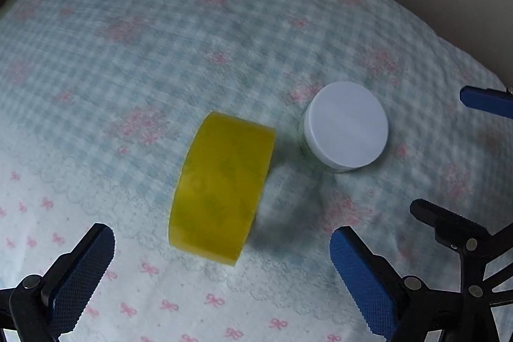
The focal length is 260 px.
Prompt: Find the true width of the yellow tape roll.
(1) 7.7 centimeters
(2) 2.4 centimeters
(3) 4.3 centimeters
Response: (3)

Prompt: How far from the white-lidded jar at pixel x=346, y=130 is the checked cloth at pixel x=180, y=41?
(1) 25.7 centimeters
(2) 18.2 centimeters
Response: (2)

Prompt: how long is the thing, the yellow tape roll
(1) 18.0 centimeters
(2) 84.0 centimeters
(3) 38.9 centimeters
(4) 8.4 centimeters
Response: (4)

Prompt: Looking at this photo, what's the depth of the checked cloth?
(1) 25.1 centimeters
(2) 38.4 centimeters
Response: (1)

